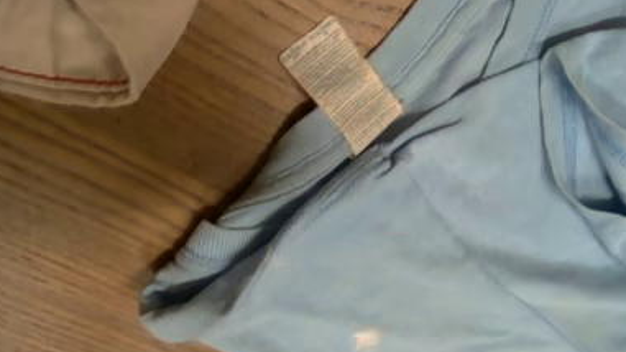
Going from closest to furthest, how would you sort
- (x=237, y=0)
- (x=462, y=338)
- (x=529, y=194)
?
(x=237, y=0)
(x=529, y=194)
(x=462, y=338)

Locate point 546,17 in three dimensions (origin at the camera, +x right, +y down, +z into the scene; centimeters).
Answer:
(9.3, -6.3, 21.9)

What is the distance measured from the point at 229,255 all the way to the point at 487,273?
124 millimetres

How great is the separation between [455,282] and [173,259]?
130 millimetres

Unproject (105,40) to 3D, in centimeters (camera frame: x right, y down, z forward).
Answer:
(-5.6, -3.6, 14.6)

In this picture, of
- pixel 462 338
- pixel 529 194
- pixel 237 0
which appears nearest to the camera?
pixel 237 0

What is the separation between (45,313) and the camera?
21.6cm

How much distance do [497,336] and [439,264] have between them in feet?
0.19

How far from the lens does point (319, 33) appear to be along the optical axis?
8.02 inches

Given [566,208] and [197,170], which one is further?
[566,208]

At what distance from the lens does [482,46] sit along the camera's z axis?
0.22m

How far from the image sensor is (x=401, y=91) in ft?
0.71

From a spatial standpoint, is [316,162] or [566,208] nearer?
[316,162]

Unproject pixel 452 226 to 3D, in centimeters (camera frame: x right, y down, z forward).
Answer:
(6.2, 2.3, 23.9)

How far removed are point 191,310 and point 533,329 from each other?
175 mm

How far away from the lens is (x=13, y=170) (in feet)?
0.64

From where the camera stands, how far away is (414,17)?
0.21 metres

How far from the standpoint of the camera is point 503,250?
24.9cm

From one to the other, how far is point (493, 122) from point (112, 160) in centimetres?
15.5

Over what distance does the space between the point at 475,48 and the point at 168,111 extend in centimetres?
12.3

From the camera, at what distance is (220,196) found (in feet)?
0.71

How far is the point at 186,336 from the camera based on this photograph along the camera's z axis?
0.675ft
